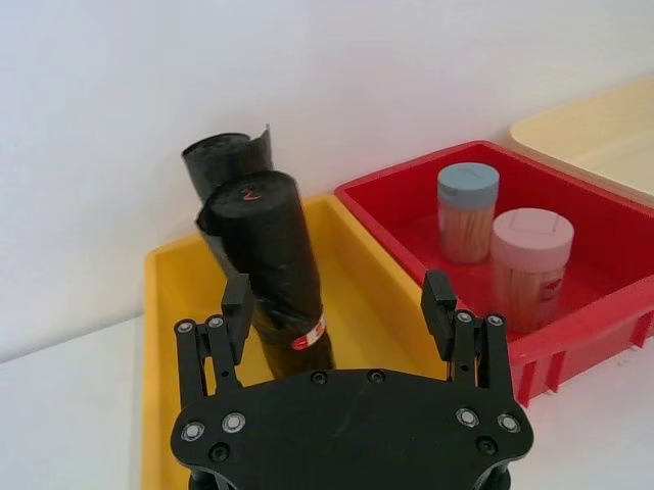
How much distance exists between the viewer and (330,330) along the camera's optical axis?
1.140 ft

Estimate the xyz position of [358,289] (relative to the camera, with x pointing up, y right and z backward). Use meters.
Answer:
(-0.040, 0.030, -0.373)

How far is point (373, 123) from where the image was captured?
0.402 m

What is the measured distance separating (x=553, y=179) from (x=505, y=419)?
1.022 feet

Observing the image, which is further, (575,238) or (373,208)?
(373,208)

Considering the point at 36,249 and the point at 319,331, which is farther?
the point at 36,249

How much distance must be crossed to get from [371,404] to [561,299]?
0.925 feet

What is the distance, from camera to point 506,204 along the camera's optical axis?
0.416m

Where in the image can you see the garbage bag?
[268, 250]

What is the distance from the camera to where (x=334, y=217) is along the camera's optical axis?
37.0 centimetres

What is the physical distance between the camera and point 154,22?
0.972ft

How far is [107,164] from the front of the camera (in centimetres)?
33.1

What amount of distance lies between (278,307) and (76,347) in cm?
27.2

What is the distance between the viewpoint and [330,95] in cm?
37.2

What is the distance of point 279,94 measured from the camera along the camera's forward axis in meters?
0.355

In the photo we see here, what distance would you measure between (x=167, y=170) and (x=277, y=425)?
0.984 ft

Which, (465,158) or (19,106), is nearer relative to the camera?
(19,106)

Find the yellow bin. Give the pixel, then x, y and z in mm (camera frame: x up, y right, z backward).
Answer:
(363, 296), at (-45, 34, -365)

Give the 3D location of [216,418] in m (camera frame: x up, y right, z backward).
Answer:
(-0.045, -0.029, -0.106)
